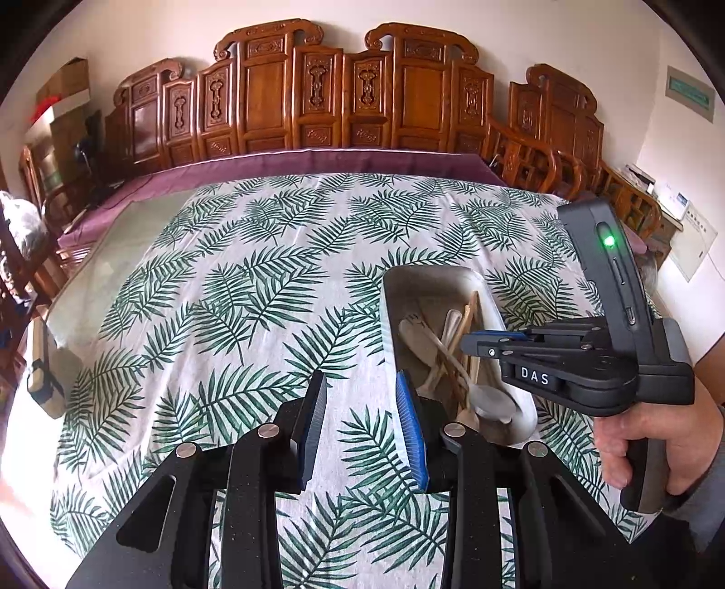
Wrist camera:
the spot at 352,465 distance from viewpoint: 8.6 inches.
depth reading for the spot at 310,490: 7.9 inches.
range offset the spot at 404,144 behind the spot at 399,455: 34.1 inches.
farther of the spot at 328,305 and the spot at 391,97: The spot at 391,97.
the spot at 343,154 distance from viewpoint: 39.2 inches.
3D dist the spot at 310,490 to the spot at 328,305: 8.3 inches.
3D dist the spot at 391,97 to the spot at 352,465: 51.1 inches.
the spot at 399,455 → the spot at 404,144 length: 48.7 inches.
